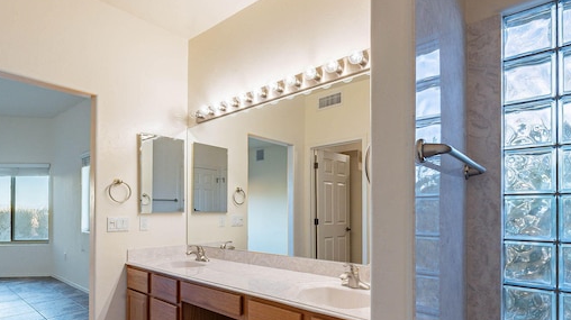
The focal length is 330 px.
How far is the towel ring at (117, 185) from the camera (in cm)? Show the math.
Opposite edges: (110, 183), (128, 200)
Real size ≈ 19.3 cm
Size in pixels = √((128 - 110)² + (200 - 183)²) = 25 px
Depth = focal length × real size / size in pixels = 330 × 19.3 / 25 = 254.8 cm
